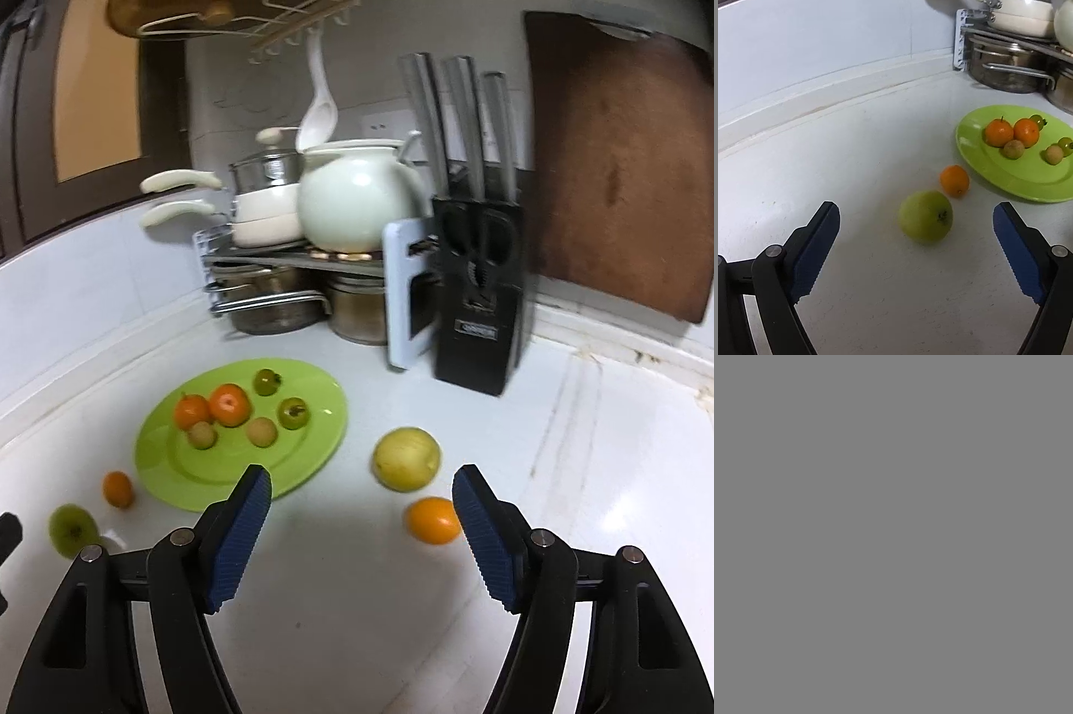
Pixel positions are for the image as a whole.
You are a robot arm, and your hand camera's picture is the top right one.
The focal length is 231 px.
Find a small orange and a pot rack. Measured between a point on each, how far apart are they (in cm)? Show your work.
Small orange: at (954, 180), depth ≈ 24.3 cm
Pot rack: at (1064, 53), depth ≈ 34.8 cm
Difference across the image ≈ 31.9 cm
Depth difference = 34.8 - 24.3 = 10.5 cm
Distance = sqrt(difference across the image^2 + depth difference^2) = sqrt(31.9^2 + 10.5^2) = 33.6 cm
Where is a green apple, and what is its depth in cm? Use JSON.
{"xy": [926, 217], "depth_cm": 18.5}
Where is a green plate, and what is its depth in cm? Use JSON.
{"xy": [1061, 181], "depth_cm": 25.4}
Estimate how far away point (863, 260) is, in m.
0.192
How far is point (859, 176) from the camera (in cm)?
28.2
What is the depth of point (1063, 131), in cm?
33.5
